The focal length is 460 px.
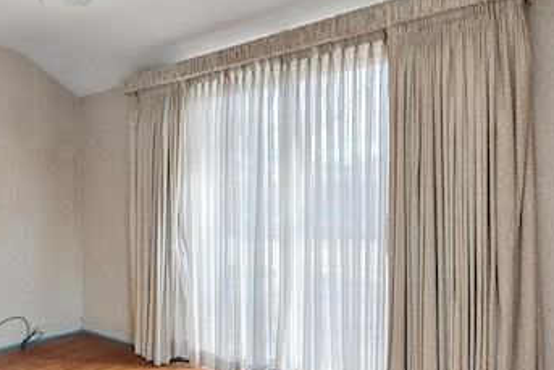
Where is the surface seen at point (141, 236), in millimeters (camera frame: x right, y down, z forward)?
(-1179, 448, 3848)

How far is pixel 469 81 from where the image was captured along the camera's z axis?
2518mm

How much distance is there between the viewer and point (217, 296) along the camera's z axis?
3467mm

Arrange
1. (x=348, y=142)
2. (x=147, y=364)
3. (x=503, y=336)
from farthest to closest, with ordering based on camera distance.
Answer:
(x=147, y=364) → (x=348, y=142) → (x=503, y=336)

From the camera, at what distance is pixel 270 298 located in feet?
10.5

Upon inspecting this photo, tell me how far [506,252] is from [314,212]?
1089 mm

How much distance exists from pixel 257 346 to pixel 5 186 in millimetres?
2649

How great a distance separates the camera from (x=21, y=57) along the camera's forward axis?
13.4 feet

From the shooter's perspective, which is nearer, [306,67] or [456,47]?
[456,47]

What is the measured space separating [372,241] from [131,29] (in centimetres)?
230

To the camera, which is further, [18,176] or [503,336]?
[18,176]

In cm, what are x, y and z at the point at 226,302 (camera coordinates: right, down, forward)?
(-39, 89, 340)

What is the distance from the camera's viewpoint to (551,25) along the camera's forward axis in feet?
8.14

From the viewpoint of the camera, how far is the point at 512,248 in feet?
7.79

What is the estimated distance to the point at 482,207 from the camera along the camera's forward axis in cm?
244

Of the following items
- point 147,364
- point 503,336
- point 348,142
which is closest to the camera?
point 503,336

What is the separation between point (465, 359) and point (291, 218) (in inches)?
50.1

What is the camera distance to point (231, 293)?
339 cm

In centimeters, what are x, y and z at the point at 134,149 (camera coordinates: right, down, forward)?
(-126, -31, 394)

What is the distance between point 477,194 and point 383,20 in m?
1.10

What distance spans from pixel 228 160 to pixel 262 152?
310 mm

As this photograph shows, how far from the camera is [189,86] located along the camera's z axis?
3664mm

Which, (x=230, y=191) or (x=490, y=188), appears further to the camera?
(x=230, y=191)
